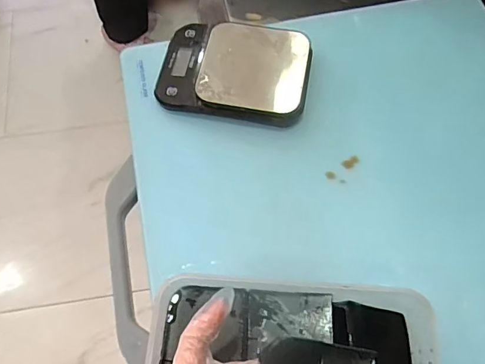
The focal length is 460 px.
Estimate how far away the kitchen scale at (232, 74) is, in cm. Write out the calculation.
Edges: (163, 59), (308, 82)
Real size ≈ 19.5 cm
Size in pixels = √((308 - 163)² + (82 - 59)²) = 147 px
Distance = focal length × real size / size in pixels = 460 × 19.5 / 147 = 61.0 cm
